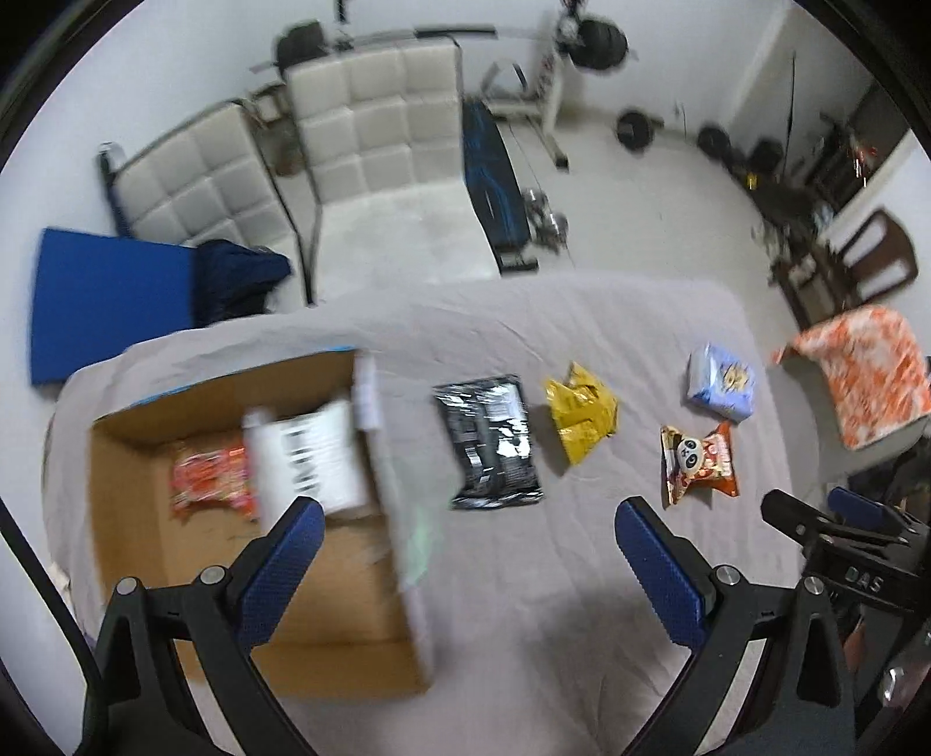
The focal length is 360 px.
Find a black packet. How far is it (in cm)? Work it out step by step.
Location: (483, 413)
Edge pixels: (478, 379), (498, 508)
Apparent span = √((498 − 478)² + (508 − 379)²) = 131 px
Real span ≈ 12.3 cm
Depth = focal length × real span ÷ apparent span = 360 × 12.3 ÷ 131 = 33.8 cm
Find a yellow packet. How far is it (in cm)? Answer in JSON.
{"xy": [583, 405], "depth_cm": 31.4}
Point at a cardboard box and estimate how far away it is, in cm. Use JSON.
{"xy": [341, 641], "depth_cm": 26.8}
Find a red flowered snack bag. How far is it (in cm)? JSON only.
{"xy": [208, 478], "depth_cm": 28.4}
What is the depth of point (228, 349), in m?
0.345
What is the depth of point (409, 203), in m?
0.813
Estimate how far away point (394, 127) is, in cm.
65.6
